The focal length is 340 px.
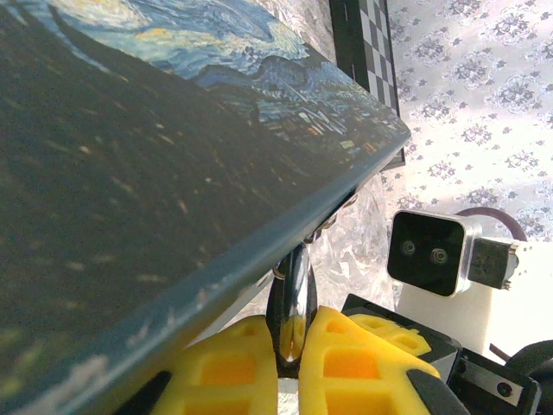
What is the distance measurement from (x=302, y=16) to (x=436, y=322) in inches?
13.77

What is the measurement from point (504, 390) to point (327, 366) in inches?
5.47

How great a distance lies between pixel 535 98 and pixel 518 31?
0.117 metres

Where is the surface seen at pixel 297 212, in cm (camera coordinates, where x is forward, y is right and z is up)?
(7.6, 0.4, -0.1)

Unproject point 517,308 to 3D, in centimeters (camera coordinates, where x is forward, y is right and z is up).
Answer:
(60.2, 42.4, -18.0)

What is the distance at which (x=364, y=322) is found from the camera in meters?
0.167

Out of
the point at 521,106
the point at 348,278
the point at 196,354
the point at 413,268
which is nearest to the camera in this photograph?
the point at 196,354

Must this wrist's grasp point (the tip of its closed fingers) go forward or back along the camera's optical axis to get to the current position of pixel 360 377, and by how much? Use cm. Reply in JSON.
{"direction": "back", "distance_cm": 2.4}

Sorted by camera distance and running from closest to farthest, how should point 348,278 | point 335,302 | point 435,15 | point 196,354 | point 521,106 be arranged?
point 196,354, point 335,302, point 348,278, point 521,106, point 435,15

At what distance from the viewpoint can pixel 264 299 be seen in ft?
0.915

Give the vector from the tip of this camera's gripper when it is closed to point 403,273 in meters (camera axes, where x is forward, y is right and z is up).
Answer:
(0.099, 0.068, -0.002)

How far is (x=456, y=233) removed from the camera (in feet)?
0.560

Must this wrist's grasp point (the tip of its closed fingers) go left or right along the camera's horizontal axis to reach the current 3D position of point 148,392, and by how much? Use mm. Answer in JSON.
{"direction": "left", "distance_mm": 24}

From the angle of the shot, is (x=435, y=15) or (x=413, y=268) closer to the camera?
(x=413, y=268)

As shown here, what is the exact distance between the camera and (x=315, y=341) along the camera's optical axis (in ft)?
0.244

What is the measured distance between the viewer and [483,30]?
0.596 m

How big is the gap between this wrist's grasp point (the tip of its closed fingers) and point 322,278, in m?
0.294

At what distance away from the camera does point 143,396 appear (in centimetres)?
5.6

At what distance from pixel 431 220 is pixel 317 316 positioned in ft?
0.397

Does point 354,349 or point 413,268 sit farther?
point 413,268

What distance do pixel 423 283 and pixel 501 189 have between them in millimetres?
542

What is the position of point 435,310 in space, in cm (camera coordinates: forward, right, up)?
(18.5, 8.5, -5.6)

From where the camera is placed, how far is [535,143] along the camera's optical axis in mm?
579

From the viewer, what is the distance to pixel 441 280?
0.578 ft

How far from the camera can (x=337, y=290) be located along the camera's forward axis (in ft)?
1.354

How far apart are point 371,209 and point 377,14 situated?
1.008 ft
